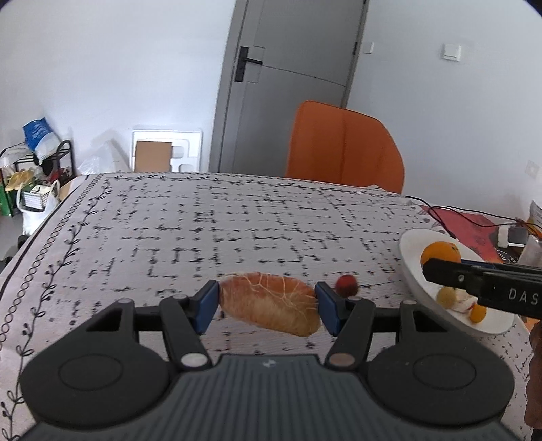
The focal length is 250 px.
Find the distance between point (254, 160) and the camera. Report lengths in cm. Reply in plain English.
The camera depth at point (254, 160) is 169.3 centimeters.

Let me know the depth of point (63, 185). Report lengths in cm. Reply in plain English.
The z-distance from the camera to point (63, 185) is 119.7 centimeters.

Point (349, 30) is it farther from camera than point (322, 232)? Reply YES or NO.
YES

Report the depth value at point (379, 130). Report lengths in cm. Reply in plain English.
The range from the camera to point (379, 130) is 79.6 centimeters.

From this vantage point, how far off is point (204, 49)? Report lengths in cm. Reply in plain English.
The camera's distance to point (204, 49) comes out to 121.7 centimeters.

what is distance of point (69, 112) to the camera
Report lengths in cm. Reply in plain English.
Measured from the camera, point (69, 112) is 115.7 centimeters away.

